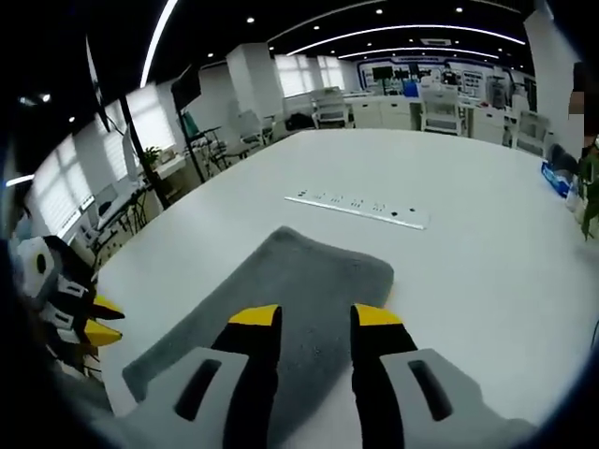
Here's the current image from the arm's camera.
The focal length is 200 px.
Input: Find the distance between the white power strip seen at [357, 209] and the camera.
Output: 0.340 m
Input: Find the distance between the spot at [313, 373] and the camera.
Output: 0.136 m
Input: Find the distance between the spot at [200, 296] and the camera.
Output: 0.249 m
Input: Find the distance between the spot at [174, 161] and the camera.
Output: 1.951 m
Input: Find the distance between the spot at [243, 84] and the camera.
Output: 3.495 m
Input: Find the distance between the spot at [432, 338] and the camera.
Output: 0.141 m
